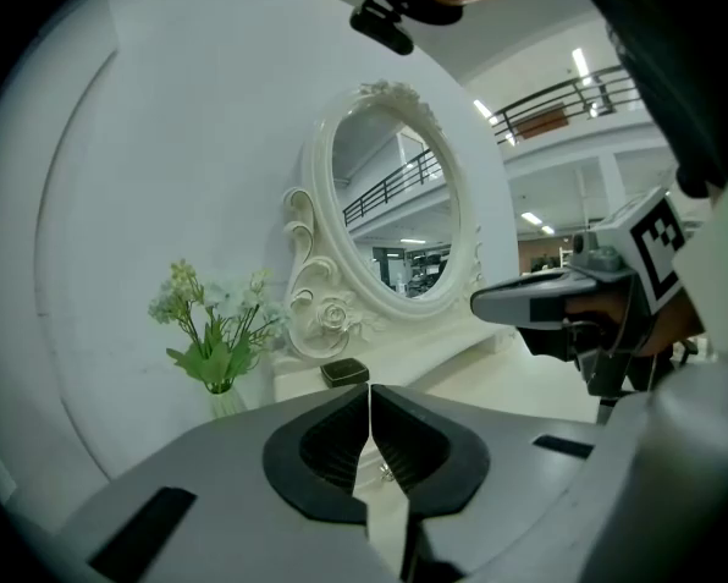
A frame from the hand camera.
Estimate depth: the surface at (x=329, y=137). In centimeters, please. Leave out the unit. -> 31.2
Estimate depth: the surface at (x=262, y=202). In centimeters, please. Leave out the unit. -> 30.4
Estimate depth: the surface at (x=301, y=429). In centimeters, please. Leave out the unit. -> 5.5
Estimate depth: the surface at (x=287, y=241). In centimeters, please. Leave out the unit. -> 32.9
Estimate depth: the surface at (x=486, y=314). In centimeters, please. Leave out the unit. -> 14.3
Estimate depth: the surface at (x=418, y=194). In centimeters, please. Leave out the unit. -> 50.5
